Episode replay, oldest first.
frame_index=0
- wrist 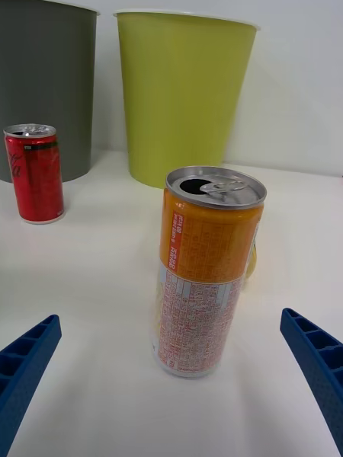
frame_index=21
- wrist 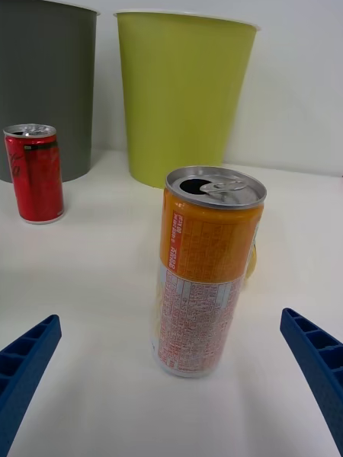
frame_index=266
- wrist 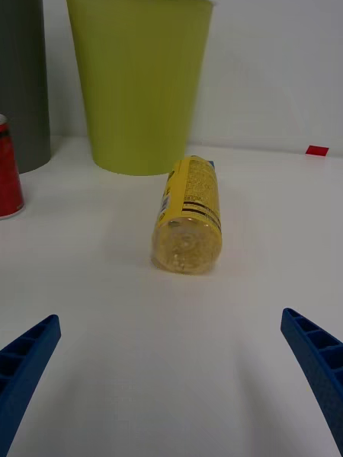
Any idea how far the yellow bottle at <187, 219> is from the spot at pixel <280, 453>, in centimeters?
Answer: Roughly 16.6 centimetres in a straight line.
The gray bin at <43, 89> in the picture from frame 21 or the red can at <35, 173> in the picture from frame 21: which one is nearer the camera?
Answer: The closer one is the red can.
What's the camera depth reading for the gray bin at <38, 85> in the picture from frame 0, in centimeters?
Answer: About 37.6 centimetres from the camera.
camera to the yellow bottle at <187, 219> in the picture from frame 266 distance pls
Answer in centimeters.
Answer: 24.9 centimetres, roughly.
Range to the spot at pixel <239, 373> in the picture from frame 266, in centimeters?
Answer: About 20.5 centimetres from the camera.
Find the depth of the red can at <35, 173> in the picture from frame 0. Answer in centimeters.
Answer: I'd estimate 32.3 centimetres.
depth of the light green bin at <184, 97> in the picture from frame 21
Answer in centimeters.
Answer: 39.8 centimetres, roughly.
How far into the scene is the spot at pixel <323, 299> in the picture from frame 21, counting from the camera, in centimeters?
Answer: Approximately 28.5 centimetres.
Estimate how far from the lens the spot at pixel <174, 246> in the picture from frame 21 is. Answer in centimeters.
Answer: 15.2 centimetres from the camera.
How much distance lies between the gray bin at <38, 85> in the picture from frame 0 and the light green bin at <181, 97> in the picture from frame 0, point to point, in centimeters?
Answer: My estimate is 18.1 centimetres.
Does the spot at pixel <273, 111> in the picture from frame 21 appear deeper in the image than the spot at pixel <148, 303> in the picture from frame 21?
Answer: yes
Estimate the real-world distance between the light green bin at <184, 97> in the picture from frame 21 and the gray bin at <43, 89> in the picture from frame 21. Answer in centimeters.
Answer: approx 18.1 centimetres
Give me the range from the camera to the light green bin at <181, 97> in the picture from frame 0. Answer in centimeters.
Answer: I'd say 39.8 centimetres.
